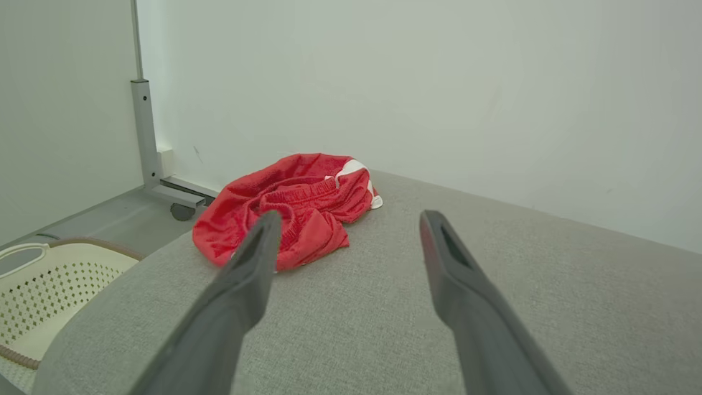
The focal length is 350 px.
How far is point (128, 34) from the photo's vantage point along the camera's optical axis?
0.81 m

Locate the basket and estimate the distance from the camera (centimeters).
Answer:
(24, 298), 59.9 centimeters

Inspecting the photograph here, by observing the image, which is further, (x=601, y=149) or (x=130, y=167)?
(x=130, y=167)

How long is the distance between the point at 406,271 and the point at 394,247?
1.50 inches

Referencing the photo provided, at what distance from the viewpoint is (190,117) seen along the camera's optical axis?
3.107ft

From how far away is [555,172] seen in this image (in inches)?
26.49

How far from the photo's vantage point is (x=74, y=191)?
79.6cm

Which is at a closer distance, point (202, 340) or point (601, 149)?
point (202, 340)

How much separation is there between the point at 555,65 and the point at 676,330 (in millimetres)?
484

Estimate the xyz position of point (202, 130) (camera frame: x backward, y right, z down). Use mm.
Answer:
(-951, -409, -184)

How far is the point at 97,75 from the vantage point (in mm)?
770

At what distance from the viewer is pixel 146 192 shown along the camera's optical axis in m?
1.03

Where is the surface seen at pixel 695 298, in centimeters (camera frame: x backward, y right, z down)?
(-32.0, 32.0, 9.4)

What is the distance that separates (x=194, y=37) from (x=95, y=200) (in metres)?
0.48

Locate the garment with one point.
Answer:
(296, 204)

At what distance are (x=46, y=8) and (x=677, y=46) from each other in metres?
1.12

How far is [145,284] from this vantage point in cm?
30.8

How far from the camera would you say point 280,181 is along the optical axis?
1.362ft

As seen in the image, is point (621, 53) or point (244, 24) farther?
point (244, 24)
